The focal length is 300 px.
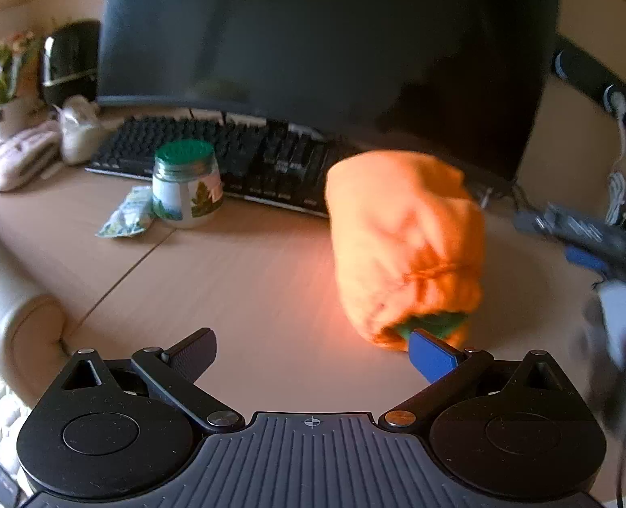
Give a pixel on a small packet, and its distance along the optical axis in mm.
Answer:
(127, 214), 298 mm

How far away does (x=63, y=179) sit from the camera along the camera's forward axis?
0.373m

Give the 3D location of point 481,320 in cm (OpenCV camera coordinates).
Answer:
(18.4, 7.2, 28.9)

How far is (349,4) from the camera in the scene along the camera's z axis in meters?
0.282

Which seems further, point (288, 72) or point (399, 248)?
point (288, 72)

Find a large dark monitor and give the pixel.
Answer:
(310, 53)

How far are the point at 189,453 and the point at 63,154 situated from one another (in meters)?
0.596

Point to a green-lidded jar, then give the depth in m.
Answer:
(186,182), 0.282 m

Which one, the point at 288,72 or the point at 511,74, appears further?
the point at 288,72

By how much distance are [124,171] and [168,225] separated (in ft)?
0.503

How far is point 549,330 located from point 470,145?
0.845 feet

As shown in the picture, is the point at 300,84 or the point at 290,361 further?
the point at 300,84

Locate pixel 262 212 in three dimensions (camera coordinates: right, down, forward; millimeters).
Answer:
(-62, -51, 365)

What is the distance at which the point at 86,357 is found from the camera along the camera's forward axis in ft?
0.242

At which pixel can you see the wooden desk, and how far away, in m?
[238, 282], 0.278 m

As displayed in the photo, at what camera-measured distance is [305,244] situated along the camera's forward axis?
0.334 metres

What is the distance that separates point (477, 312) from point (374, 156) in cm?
20.4

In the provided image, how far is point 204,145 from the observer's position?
302 millimetres

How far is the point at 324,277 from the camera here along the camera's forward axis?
30.0cm

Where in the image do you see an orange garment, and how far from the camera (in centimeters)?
(403, 242), 22.1 centimeters

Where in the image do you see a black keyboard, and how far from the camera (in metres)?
(230, 153), 0.381 metres

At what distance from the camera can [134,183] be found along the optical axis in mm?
377

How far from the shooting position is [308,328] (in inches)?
9.94
